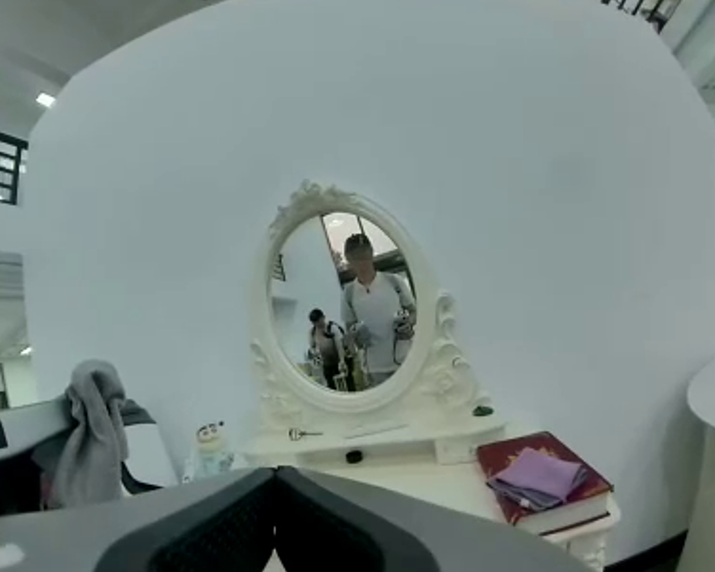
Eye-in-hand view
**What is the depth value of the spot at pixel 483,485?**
about 54.4 centimeters

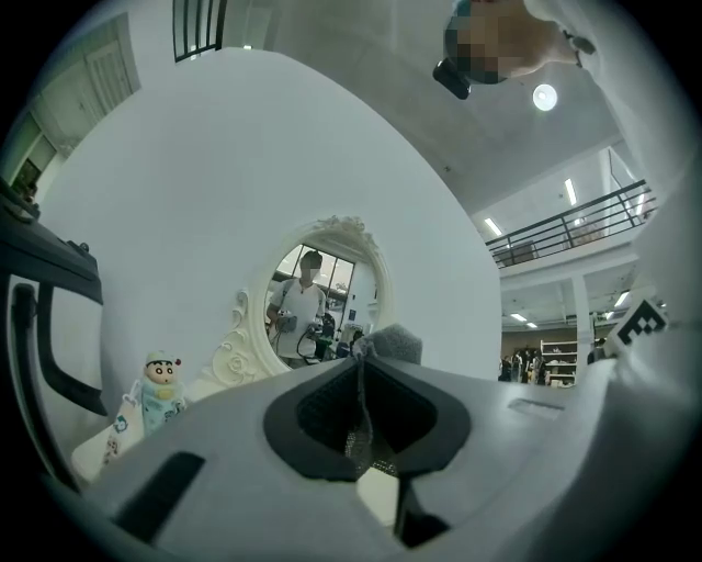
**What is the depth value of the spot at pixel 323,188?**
about 69.1 centimeters

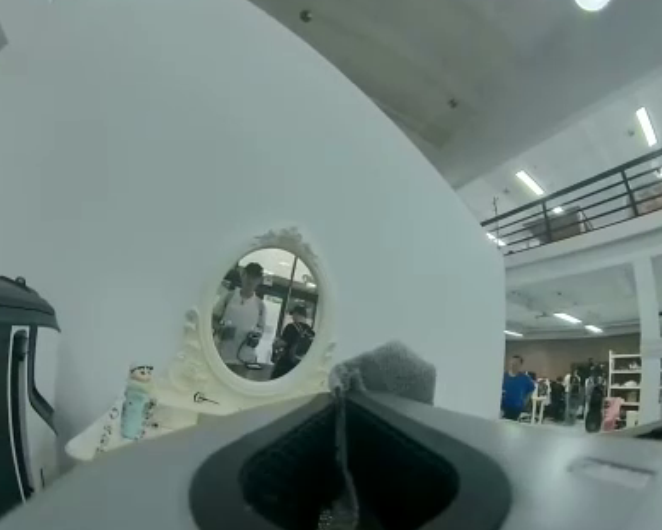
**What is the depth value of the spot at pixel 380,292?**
about 129.6 centimeters

